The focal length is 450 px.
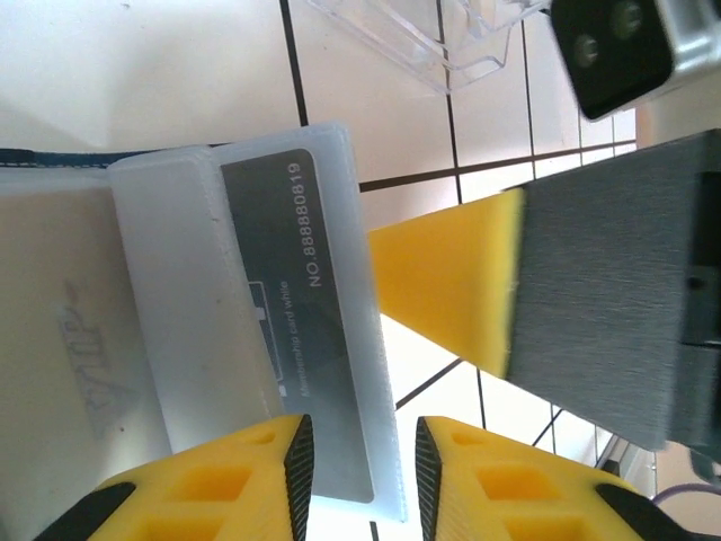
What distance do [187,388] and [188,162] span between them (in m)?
0.050

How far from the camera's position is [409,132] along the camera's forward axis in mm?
207

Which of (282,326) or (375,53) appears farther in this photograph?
(375,53)

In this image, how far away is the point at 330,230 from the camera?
3.59 inches

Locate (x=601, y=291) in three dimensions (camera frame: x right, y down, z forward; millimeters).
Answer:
(44, 3, 81)

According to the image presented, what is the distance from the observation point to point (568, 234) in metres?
0.081

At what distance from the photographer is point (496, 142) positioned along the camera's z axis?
266 mm

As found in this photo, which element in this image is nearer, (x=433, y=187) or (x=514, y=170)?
(x=433, y=187)

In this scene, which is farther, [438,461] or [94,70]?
[94,70]

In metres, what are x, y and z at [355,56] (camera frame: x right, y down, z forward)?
(-0.001, -0.088, 0.180)

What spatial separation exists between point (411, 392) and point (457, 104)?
0.495 ft

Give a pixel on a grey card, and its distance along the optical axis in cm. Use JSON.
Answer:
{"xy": [287, 327], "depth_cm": 9.8}

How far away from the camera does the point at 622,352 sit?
81 mm

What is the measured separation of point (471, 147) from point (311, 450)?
20.1cm

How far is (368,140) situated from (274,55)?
2.05 inches

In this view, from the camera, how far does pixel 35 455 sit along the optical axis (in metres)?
0.106

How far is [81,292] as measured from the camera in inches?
4.43

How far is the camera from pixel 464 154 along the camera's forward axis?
9.51 inches
